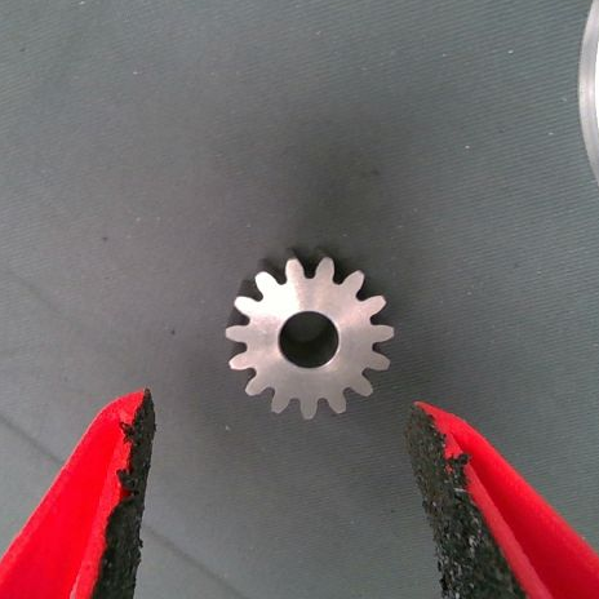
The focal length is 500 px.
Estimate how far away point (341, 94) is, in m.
0.14
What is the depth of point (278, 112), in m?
0.14
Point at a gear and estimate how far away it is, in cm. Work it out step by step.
Location: (282, 367)
Opposite edges: (246, 345), (390, 326)
Apparent size = sqrt((390 - 246)^2 + (345 - 326)^2) = 145 px
Physical size: about 4.0 cm
Distance from the camera = focal length * physical size / apparent size = 500 * 4.0 / 145 = 13.8 cm
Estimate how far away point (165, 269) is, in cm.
14.9
